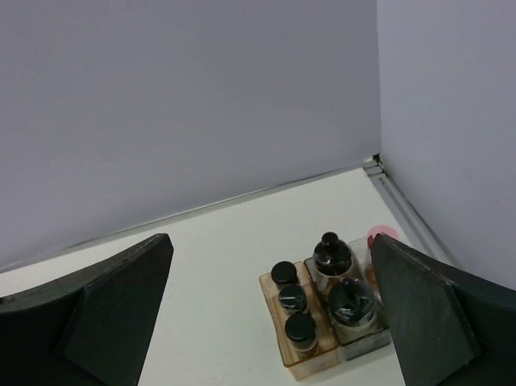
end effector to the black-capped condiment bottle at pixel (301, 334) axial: 65mm
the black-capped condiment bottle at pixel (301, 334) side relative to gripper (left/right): Right
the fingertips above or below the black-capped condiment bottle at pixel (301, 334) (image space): Above
